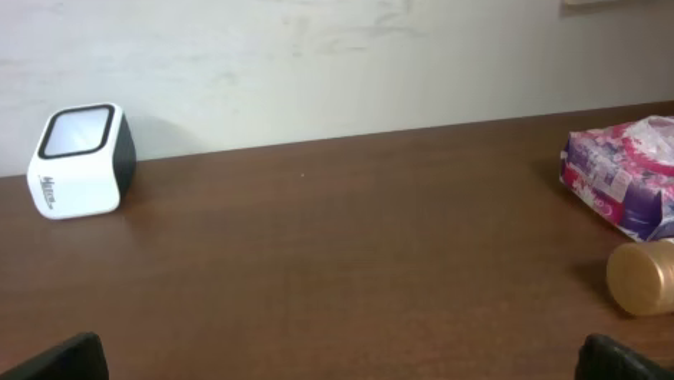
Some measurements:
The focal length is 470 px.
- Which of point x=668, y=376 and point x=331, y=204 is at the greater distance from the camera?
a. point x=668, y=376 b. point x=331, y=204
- b
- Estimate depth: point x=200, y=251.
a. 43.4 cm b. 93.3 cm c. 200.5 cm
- a
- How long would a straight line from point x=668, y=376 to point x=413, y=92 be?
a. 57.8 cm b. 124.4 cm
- a
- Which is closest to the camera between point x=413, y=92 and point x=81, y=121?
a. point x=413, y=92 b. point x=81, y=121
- b
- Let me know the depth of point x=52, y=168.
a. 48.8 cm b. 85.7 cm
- a
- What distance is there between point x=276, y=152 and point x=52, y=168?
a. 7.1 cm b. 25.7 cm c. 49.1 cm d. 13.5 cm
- b
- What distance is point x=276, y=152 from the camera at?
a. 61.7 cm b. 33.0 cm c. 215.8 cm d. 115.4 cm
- a
